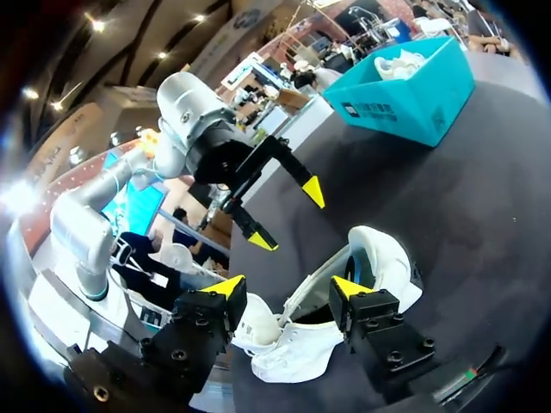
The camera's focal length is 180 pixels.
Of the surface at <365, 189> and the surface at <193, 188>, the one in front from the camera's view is the surface at <365, 189>.
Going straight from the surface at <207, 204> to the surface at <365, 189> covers 1.779 metres.
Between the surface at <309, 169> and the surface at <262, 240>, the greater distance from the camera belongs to the surface at <309, 169>.
